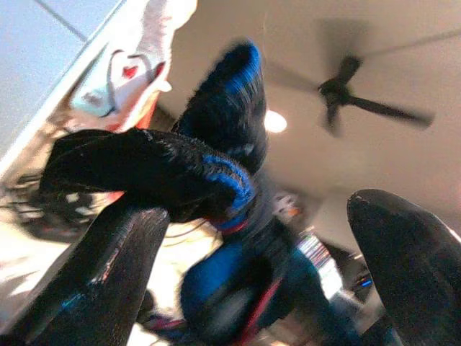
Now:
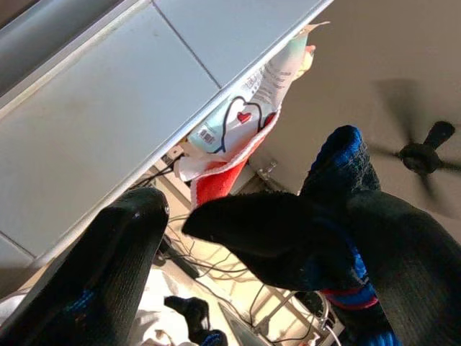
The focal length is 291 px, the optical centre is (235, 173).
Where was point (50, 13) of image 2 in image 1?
out of view
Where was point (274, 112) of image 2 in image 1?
[162, 61]
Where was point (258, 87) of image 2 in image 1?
[141, 37]
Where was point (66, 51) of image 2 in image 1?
out of view
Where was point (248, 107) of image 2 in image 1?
[133, 60]
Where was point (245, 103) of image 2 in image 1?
[129, 56]
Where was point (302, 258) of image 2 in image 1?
on the gripper
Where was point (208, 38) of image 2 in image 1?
out of view
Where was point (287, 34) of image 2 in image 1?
out of view
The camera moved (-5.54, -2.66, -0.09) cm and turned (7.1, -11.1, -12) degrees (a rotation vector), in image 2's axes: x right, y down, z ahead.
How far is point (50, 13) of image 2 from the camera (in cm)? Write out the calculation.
Same point in image 1: out of view, so can't triangulate
Depth: about 24.1 cm
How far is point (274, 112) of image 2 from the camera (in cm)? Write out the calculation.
Same point in image 1: (162, 61)
Lens distortion: small
With the camera's turn undone = (162, 61) rotated by (-7.1, 11.1, 12) degrees = (241, 96)
Shift in x = 241 - 274 = -33 px
Pixels from centre = 241 - 235 = 6 px
Depth = (focal length * move right - pixels from centre * move ahead) / shift = (291 * (-5.54) - 6 * (-0.09)) / (-33) = (-1612.14 - (-0.54)) / (-33) = -1611.6 / (-33) = 48.8 cm
